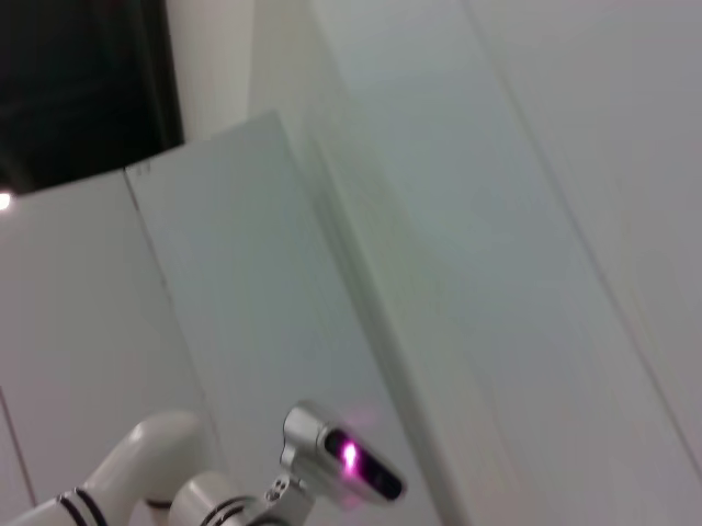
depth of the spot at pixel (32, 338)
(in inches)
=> 49 in, roughly.
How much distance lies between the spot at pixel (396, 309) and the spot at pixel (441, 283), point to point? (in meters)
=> Around 0.22 m, point to point.
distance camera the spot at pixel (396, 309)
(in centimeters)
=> That's 109 cm.
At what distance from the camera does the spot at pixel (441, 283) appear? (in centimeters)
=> Estimated at 88 cm.
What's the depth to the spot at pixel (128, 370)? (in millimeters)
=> About 1246 mm from the camera.
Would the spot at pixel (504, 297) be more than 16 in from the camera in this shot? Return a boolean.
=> True
